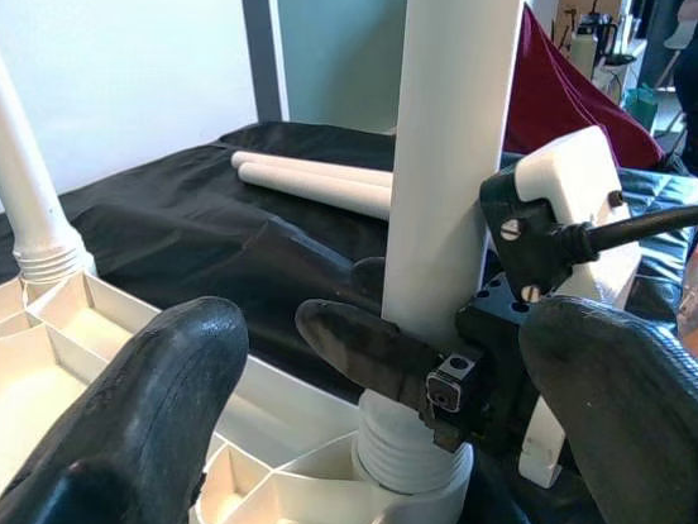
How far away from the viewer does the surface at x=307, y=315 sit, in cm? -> 21.6 cm.
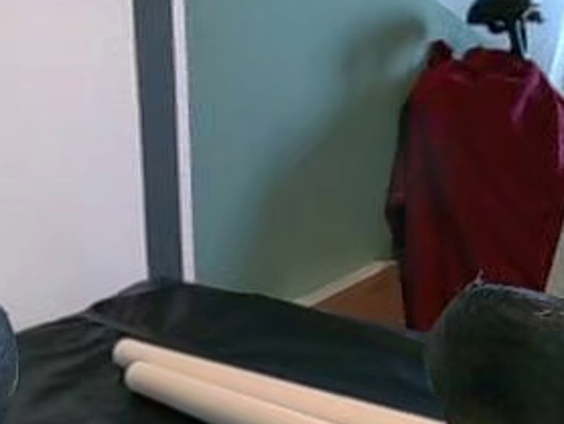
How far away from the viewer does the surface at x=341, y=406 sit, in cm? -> 60.9 cm.
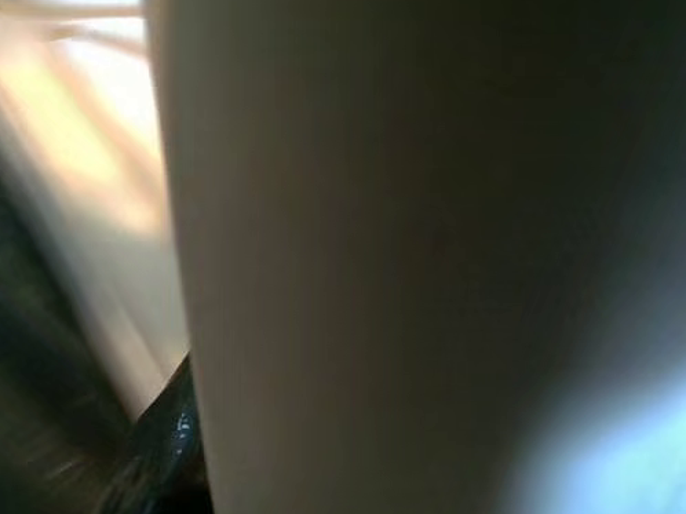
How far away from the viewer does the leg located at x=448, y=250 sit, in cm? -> 5.2 cm.
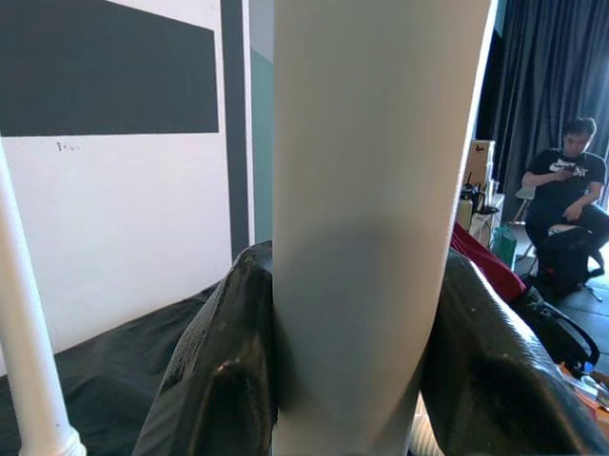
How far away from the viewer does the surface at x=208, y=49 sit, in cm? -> 87.1 cm.
